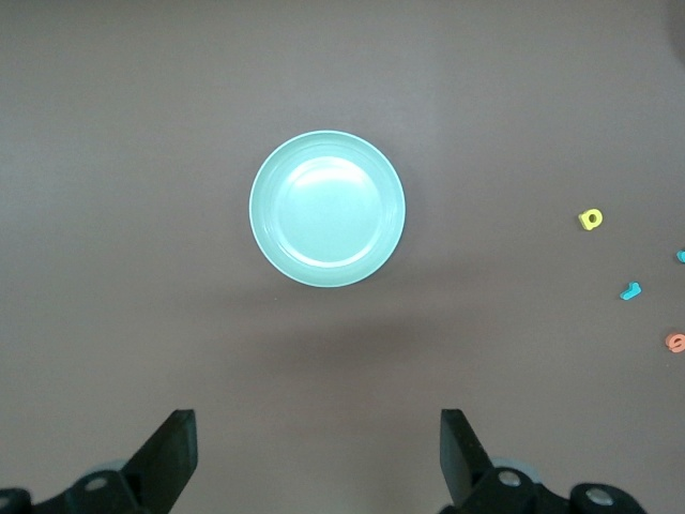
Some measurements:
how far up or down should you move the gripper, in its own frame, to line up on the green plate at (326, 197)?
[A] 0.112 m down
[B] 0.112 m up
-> B
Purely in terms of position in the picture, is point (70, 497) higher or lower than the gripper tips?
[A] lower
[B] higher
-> A
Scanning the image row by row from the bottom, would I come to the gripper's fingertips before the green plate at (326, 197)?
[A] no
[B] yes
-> B
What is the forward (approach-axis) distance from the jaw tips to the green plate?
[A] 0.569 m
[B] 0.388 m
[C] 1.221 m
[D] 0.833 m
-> B
